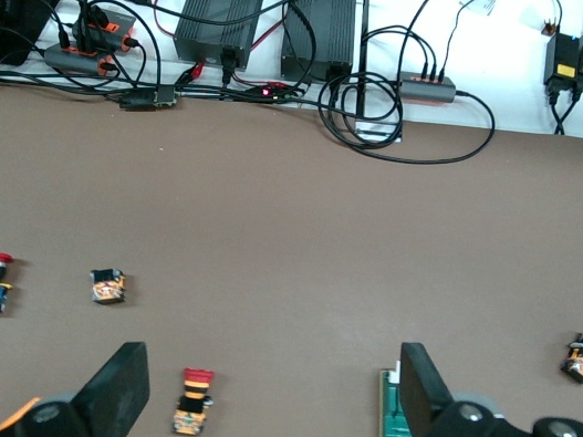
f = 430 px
Operator: Distance from camera: which is greater, point column 183, row 58 or the load switch @ column 392, row 417?
Robot: point column 183, row 58
Operator: Which is at less depth: the red-capped push-button @ column 194, row 401 or point column 206, row 22?
Robot: the red-capped push-button @ column 194, row 401
Operator: Depth estimate for point column 486, row 274, please.
Robot: 25 inches
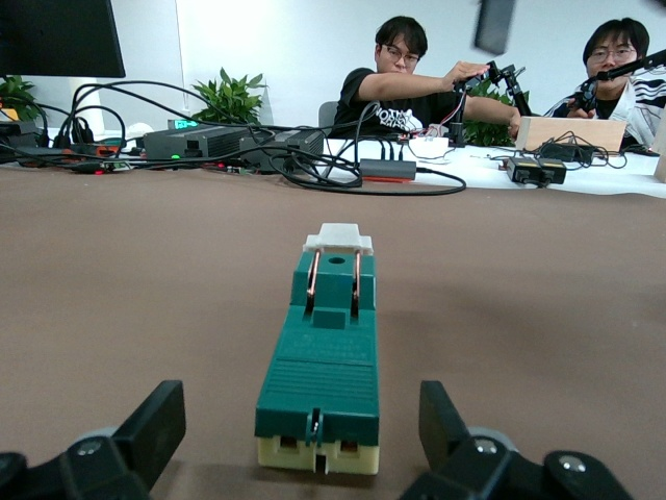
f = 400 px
Operator: Distance from camera: which is greater, the load switch @ column 322, row 365 or point column 432, row 114?
Robot: point column 432, row 114
Operator: Which is at less depth: point column 198, row 417 or point column 208, row 135?
Robot: point column 198, row 417
Operator: Depth estimate for point column 418, row 100, please.
Robot: 69 inches
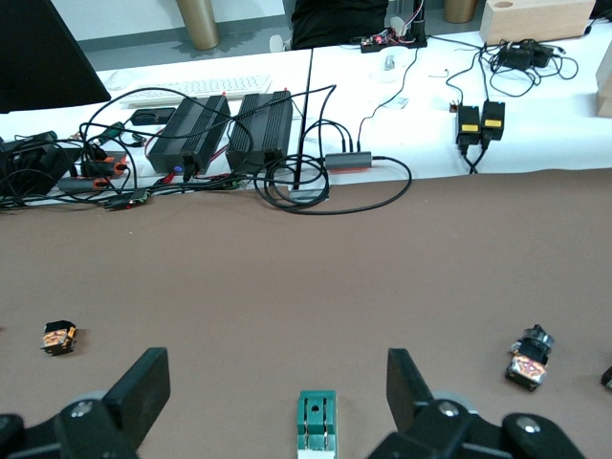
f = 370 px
Operator: Distance from camera: which is greater, point column 371, row 344 or the switch @ column 316, row 425?
Robot: point column 371, row 344
Operator: Which is at less depth: point column 186, row 413 or point column 593, row 220?
Robot: point column 186, row 413
Operator: Depth estimate for point column 493, row 183, please.
Robot: 27 inches
